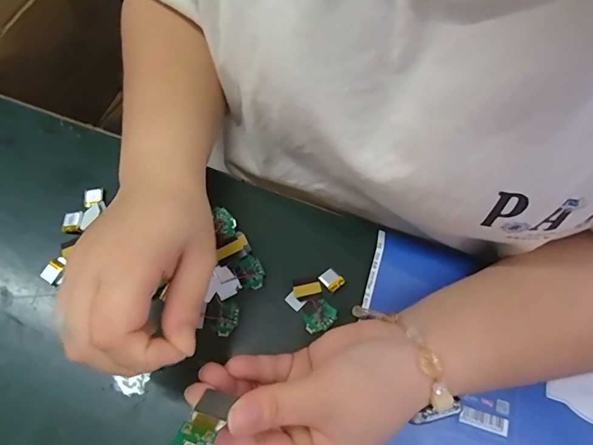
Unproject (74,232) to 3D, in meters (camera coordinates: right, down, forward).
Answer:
(-0.179, 0.008, 0.336)

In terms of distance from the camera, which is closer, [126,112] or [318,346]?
[318,346]

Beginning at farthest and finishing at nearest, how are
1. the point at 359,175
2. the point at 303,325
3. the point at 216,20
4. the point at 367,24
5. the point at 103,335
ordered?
the point at 303,325 > the point at 216,20 > the point at 359,175 > the point at 367,24 > the point at 103,335

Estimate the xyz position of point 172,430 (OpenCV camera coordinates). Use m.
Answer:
(-0.084, 0.140, 0.283)

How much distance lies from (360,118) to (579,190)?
11.7cm

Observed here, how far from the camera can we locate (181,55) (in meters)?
0.315

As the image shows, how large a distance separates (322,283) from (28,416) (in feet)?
0.725

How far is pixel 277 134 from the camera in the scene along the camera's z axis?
0.291 metres

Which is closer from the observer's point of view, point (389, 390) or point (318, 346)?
point (389, 390)

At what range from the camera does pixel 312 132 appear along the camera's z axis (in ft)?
0.835

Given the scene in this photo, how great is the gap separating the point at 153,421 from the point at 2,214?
0.210 metres

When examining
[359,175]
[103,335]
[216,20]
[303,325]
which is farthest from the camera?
[303,325]

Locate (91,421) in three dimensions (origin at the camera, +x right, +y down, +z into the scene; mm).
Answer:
(-137, 134, 280)

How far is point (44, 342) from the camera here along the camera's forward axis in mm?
300

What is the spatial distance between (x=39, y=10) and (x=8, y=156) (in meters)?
0.255

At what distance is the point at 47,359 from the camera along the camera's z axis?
29.5 cm

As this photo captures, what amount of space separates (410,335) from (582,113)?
0.466 feet

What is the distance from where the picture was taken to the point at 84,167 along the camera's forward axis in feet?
1.180

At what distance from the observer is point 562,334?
25.3cm

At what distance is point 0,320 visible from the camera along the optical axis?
12.16 inches

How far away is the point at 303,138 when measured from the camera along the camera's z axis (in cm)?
26.9

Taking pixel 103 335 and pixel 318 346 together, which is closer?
pixel 103 335
